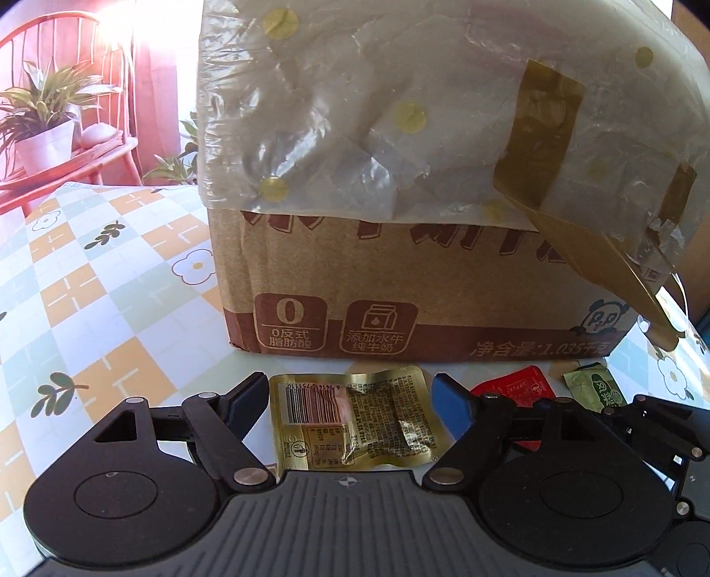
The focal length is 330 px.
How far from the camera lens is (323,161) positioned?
10.5 cm

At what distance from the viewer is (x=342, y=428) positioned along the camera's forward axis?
0.155 meters

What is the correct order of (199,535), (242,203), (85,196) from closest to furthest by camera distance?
(199,535)
(242,203)
(85,196)

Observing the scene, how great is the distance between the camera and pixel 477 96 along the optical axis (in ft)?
0.288

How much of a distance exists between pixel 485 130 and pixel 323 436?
14.8cm

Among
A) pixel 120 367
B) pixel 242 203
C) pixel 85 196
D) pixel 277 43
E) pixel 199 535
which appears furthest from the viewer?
pixel 85 196

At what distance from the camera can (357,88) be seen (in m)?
0.088

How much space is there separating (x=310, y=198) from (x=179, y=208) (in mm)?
243

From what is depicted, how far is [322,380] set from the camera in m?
0.174

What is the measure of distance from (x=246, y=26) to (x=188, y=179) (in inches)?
31.90

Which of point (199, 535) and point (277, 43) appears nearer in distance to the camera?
point (199, 535)

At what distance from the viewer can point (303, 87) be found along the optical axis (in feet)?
0.287

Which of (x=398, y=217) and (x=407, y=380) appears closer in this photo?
(x=398, y=217)

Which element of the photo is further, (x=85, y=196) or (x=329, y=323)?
(x=85, y=196)

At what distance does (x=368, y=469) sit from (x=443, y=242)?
108mm

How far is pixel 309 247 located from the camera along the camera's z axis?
0.432 feet

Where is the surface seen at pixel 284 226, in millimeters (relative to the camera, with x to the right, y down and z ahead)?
(-25, -28, 125)

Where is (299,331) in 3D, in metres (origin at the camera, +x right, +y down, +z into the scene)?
(-0.025, 0.016, 0.168)

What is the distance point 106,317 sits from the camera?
0.186m

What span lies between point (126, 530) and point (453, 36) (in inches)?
5.70

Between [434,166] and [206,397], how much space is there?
109 mm

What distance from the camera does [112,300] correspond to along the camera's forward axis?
197 millimetres

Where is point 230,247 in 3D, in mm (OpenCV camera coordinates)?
(-49, -22, 131)
